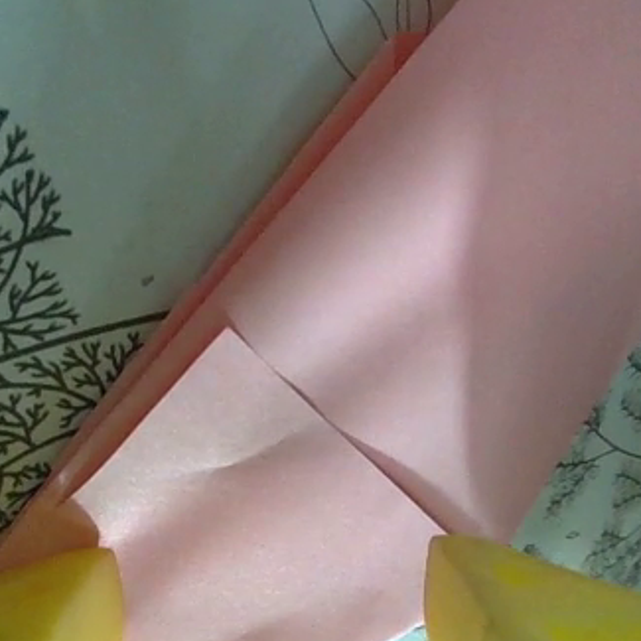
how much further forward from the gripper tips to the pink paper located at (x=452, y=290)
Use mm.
34 millimeters
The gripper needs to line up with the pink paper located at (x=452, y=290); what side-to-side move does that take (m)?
right by 0.027 meters
